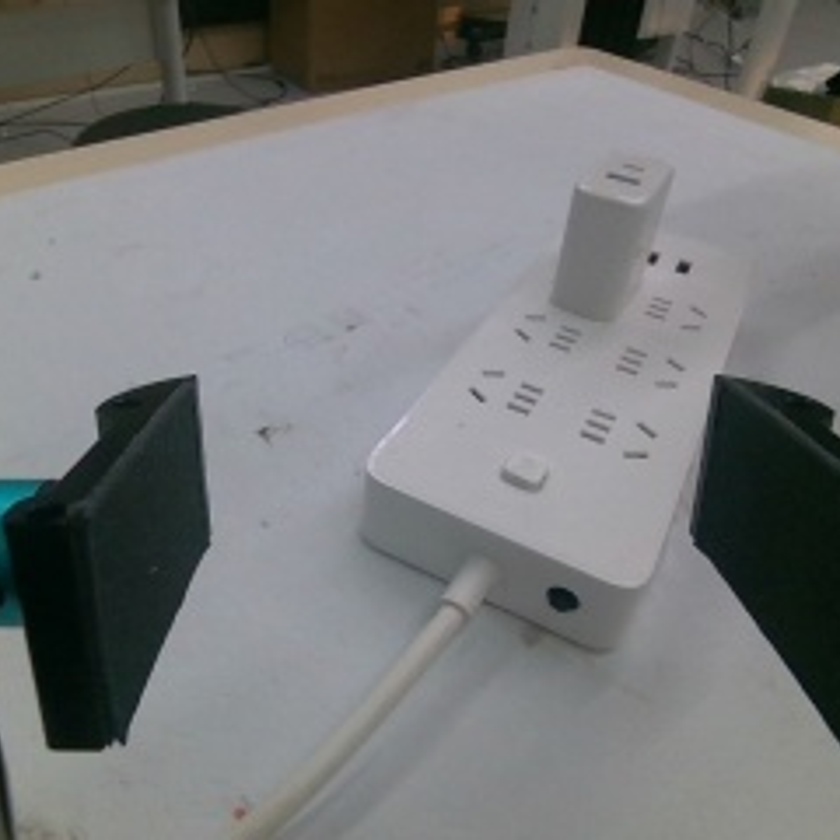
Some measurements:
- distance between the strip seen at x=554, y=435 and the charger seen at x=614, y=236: 8.3 centimetres
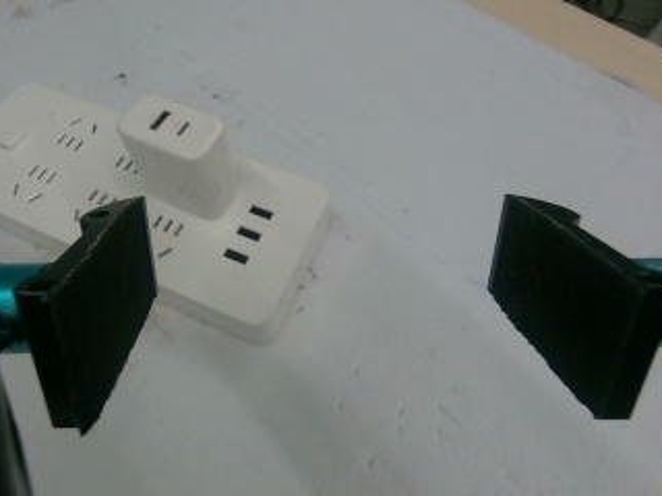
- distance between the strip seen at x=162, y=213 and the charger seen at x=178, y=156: 5.1 centimetres
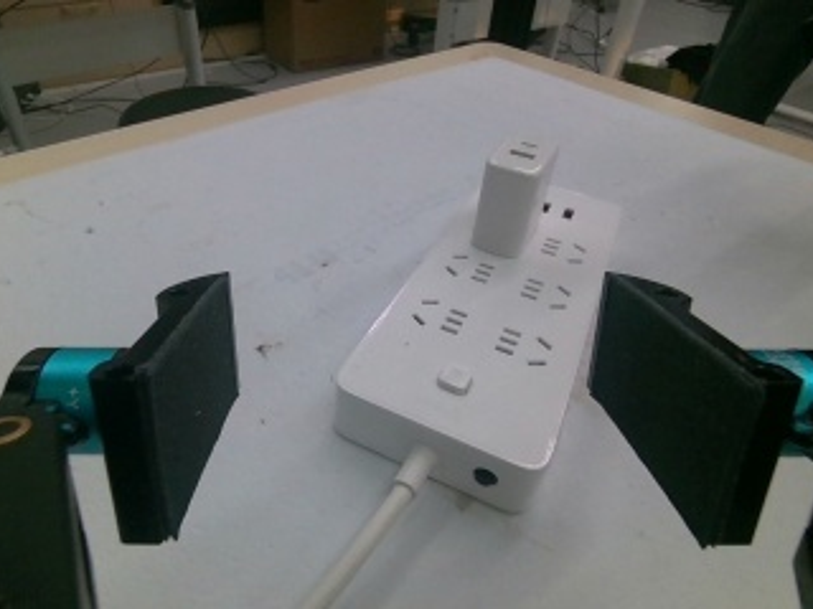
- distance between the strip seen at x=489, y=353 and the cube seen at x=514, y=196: 8.4 centimetres
